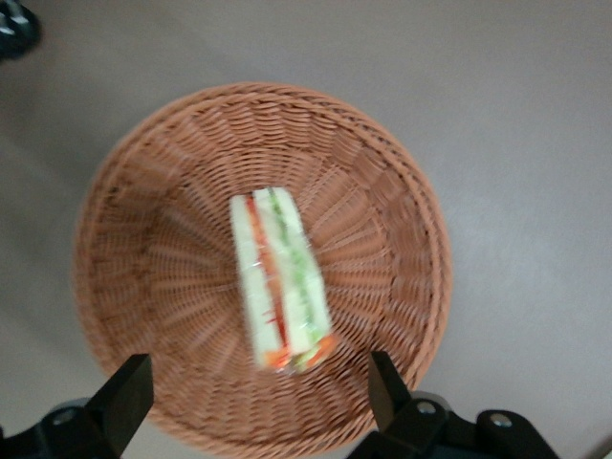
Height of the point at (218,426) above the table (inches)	2
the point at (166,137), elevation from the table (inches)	2
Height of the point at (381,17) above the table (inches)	0
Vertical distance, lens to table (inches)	13
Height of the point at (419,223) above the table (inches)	2
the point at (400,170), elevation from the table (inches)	2
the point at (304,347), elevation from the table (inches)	5
